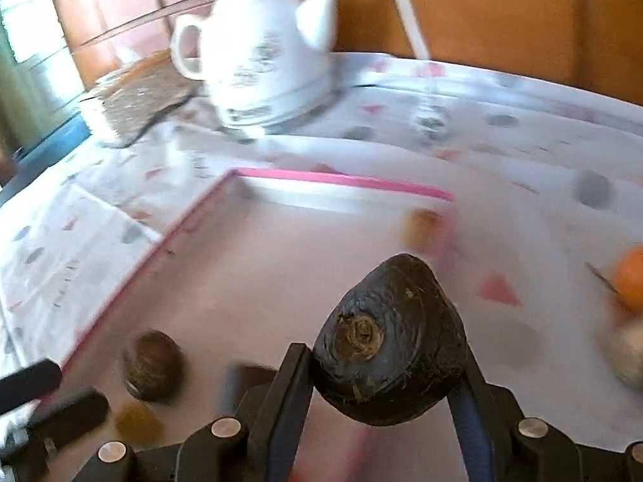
Would pushing the white kettle at pixel (264, 42) to the left, as seen from the camera, move it toward the dark root vegetable at pixel (391, 348)?
No.
Seen from the camera, does reaching the dark root vegetable at pixel (391, 348) from its left put the hand between the white kettle at pixel (264, 42) and the dark root vegetable at pixel (391, 348)?
Yes.
Rebuilding this photo as paper cutout layers, should the dark root vegetable at pixel (391, 348) be placed in front of the white kettle at pixel (264, 42)?
Yes.
